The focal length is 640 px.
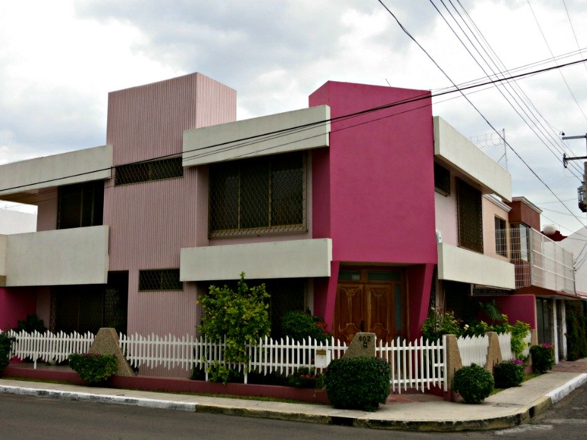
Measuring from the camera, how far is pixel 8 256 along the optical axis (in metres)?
18.8

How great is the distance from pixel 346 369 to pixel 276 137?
17.9 feet

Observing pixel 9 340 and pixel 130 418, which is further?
pixel 9 340

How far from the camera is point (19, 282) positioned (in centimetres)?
1841

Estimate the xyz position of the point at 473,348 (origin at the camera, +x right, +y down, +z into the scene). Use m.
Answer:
(4.01, 2.86, 14.41)

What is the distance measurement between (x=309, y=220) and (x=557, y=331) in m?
15.1

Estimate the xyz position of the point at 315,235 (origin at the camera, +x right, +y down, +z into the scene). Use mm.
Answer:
(488, 331, 14076)

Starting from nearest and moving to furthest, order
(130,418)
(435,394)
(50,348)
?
(130,418) → (435,394) → (50,348)

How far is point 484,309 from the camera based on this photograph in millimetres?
18027

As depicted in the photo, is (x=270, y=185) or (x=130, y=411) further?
(x=270, y=185)

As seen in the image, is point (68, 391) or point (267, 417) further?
point (68, 391)

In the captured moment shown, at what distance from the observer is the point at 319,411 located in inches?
452

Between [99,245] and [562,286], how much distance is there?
16.6 metres

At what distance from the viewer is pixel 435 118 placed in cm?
1518

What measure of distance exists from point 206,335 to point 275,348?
171 cm

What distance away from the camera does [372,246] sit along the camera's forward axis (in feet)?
46.1

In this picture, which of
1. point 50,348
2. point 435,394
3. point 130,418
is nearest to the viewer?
point 130,418

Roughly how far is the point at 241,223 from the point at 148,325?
3.53 meters

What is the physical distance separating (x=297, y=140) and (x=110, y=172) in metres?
5.93

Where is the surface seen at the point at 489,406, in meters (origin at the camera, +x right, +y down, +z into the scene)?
(3.74, 3.56, 12.38)

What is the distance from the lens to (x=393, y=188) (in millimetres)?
14433

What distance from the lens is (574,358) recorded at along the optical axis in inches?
1005

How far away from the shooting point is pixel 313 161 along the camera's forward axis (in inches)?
562
